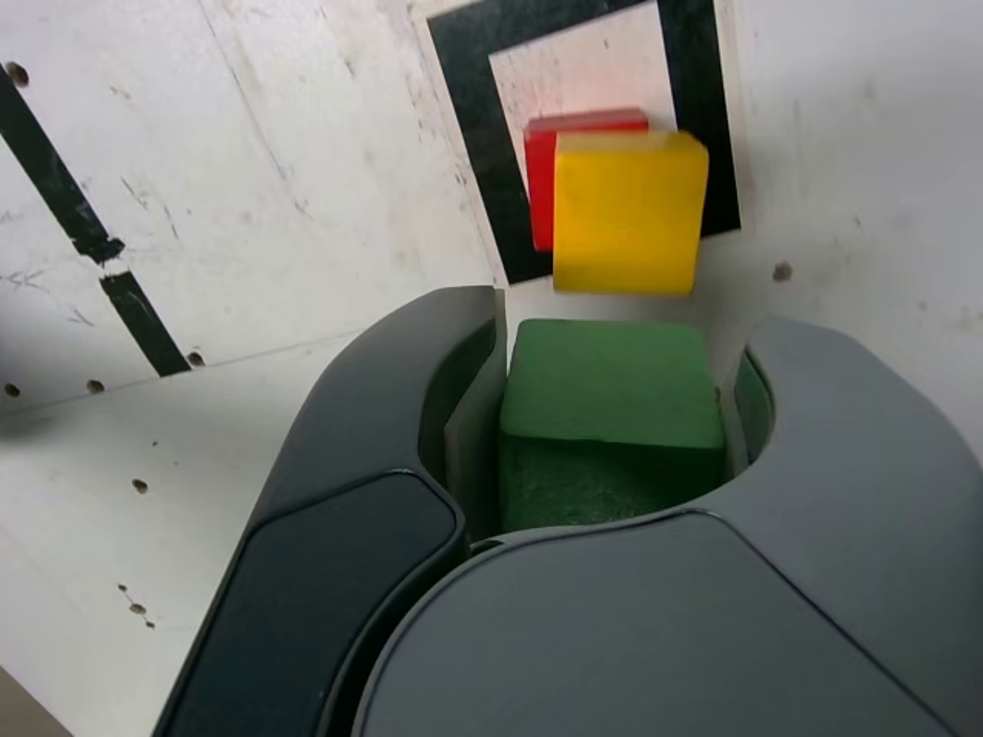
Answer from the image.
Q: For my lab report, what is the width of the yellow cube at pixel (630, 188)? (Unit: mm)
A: About 40 millimetres across.
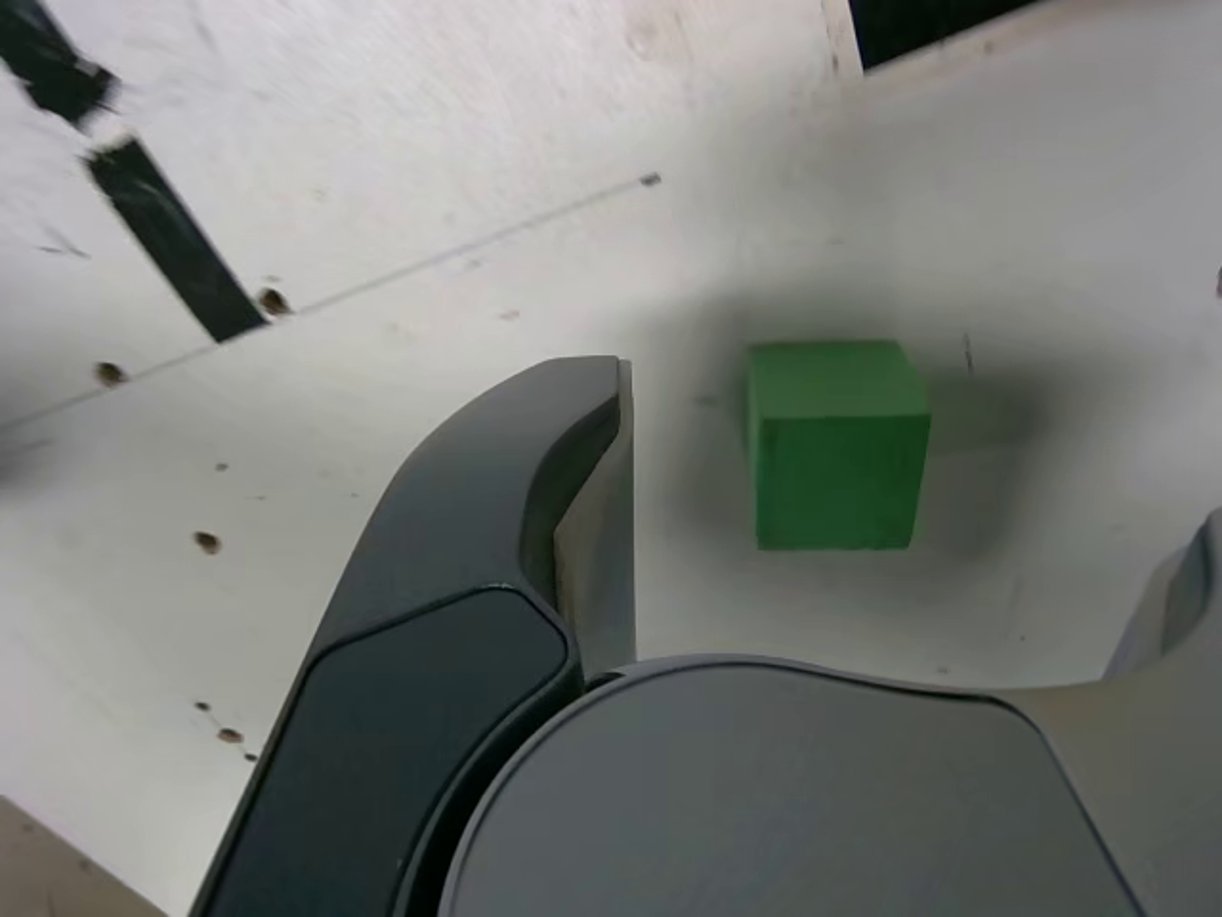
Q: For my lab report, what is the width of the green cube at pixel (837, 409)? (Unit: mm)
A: About 40 millimetres across.
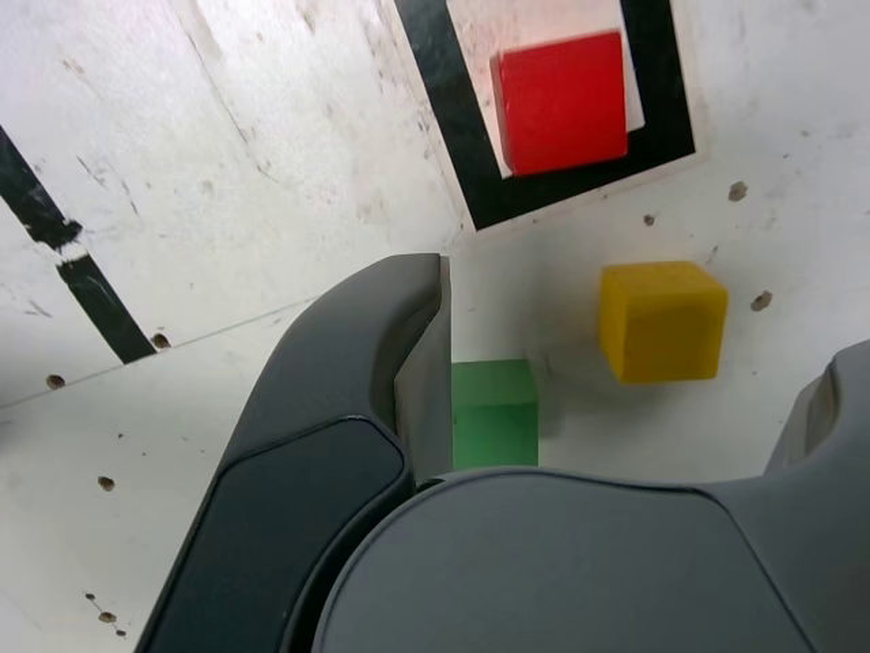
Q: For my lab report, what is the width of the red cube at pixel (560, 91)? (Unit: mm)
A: About 41 millimetres across.
